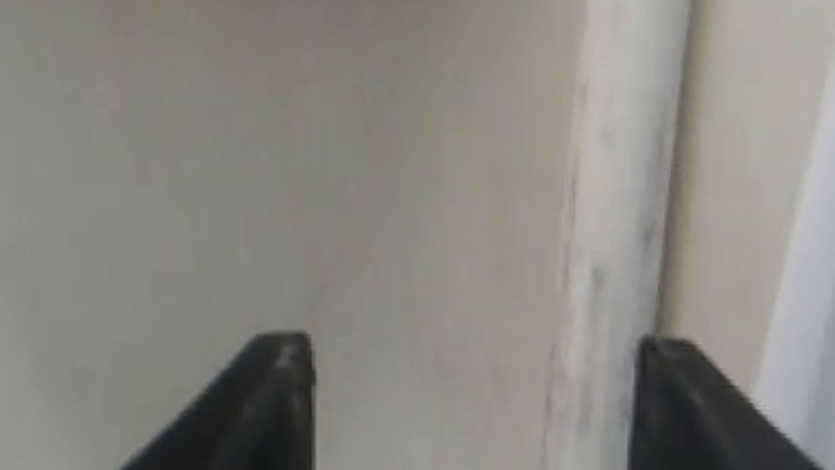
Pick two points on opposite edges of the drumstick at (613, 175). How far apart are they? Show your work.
True size ~ 1.4 cm
Endpoints: (571, 171), (668, 182)
Apparent size = sqrt((668 - 571)**2 + (182 - 171)**2) = 98 px
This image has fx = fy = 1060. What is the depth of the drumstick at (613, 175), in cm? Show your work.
Depth = focal length * true size / apparent size = 1060 * 1.4 / 98 = 15.1 cm
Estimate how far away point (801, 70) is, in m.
0.14
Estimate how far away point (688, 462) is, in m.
0.09
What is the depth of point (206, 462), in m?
0.09
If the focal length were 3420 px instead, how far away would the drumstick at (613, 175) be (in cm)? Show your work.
Depth = focal length * true size / apparent size = 3420 * 1.4 / 98 = 48.9 cm
